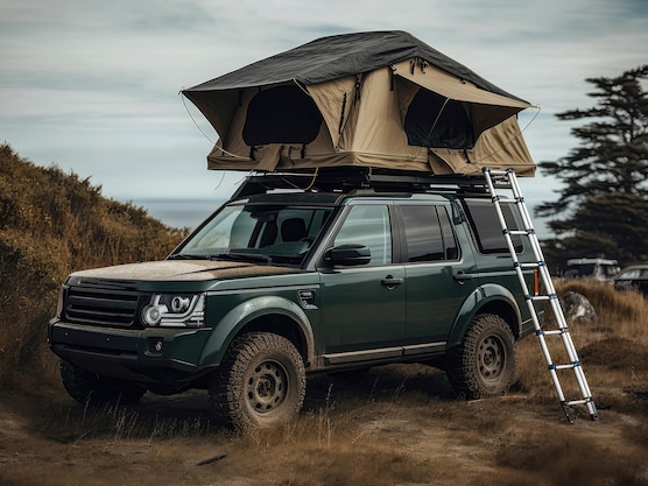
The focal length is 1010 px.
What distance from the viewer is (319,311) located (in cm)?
878

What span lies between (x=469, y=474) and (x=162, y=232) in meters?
11.3

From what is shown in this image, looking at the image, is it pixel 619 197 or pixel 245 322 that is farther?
pixel 619 197

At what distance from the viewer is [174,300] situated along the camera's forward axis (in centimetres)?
800

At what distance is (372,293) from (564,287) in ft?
37.0

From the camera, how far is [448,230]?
10.3 meters

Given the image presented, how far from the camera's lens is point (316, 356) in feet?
28.9

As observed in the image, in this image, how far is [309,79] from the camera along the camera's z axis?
31.1ft

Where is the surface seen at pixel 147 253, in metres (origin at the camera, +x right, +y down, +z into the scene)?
(-2.79, 0.17, 15.99)

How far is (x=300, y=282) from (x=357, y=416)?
1586 millimetres

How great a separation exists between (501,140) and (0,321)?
19.6 feet

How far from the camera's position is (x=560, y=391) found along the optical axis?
956 centimetres

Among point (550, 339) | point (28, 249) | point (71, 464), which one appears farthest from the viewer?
point (550, 339)

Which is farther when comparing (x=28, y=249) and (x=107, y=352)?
(x=28, y=249)

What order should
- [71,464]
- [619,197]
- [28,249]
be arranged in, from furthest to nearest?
[619,197] > [28,249] > [71,464]

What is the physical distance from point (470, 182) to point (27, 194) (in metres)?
7.11

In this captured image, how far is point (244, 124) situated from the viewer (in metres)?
10.7

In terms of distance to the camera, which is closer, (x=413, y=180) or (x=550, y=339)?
(x=413, y=180)

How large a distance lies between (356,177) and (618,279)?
19056mm

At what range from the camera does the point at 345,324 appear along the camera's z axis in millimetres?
9008

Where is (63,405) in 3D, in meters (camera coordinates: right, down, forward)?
(-2.46, 1.53, 9.56)

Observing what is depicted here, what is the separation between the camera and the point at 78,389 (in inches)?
360

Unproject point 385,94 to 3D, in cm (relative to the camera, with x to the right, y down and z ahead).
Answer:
(61, -149, 1015)
